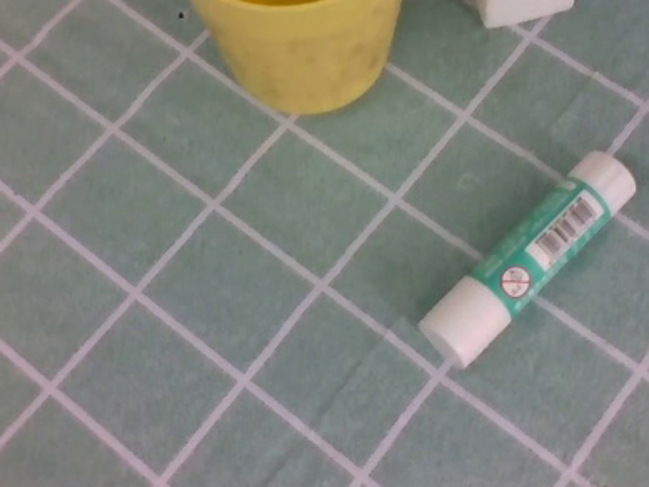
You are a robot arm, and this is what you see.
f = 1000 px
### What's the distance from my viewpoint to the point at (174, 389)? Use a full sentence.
From the viewpoint of this photo, the point at (174, 389) is 14.5 in away.

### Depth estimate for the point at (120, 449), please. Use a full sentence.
Relative to the camera, the point at (120, 449) sits at a depth of 14.2 in.

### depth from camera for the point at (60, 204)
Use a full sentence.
The z-distance from the camera to the point at (60, 204) is 15.5 in.

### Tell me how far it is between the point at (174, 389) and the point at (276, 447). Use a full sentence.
From the point at (174, 389) to the point at (276, 447) it is 1.7 in.

